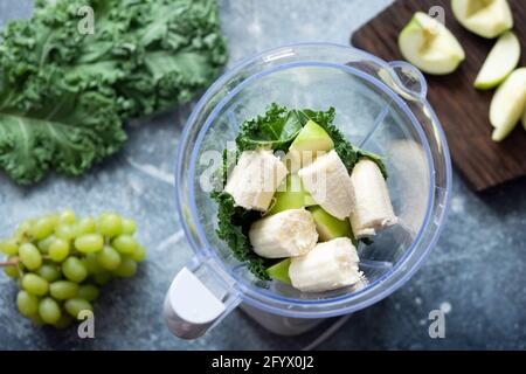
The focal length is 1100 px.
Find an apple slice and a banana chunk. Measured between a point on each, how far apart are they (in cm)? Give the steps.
Apple slice: at (430, 46), depth ≈ 85.5 cm
Banana chunk: at (369, 200), depth ≈ 71.7 cm
Difference across the image ≈ 13.3 cm
Depth difference = 85.5 - 71.7 = 13.8 cm
Straight-line distance = √(difference across the image² + depth difference²) = √(13.3² + 13.8²) = 19.2 cm
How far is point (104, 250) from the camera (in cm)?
80.4
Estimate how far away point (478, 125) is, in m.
0.860
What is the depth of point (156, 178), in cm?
86.3
